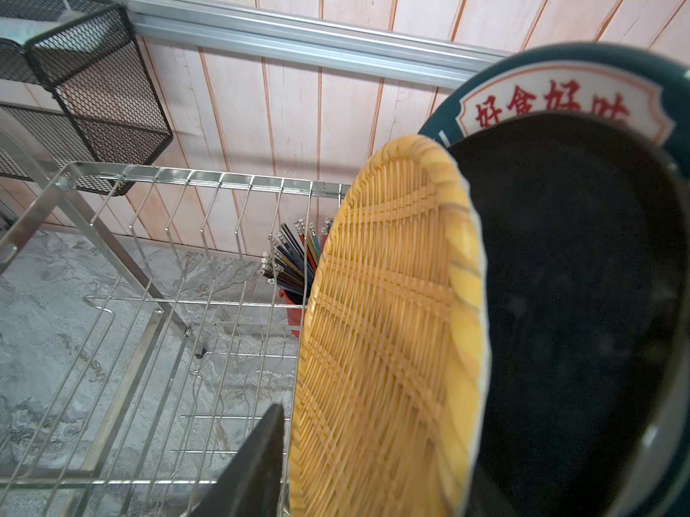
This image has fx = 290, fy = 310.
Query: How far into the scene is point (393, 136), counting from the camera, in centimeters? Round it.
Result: That's 39 cm.
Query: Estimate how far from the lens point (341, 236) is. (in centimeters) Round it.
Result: I'd say 19 cm.
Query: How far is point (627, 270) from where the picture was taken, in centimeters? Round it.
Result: Approximately 7 cm.
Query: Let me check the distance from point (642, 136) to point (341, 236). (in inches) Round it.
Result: Roughly 6 in.
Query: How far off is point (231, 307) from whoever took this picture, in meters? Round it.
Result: Approximately 0.52 m.
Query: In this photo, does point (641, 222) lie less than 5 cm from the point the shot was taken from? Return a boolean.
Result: false
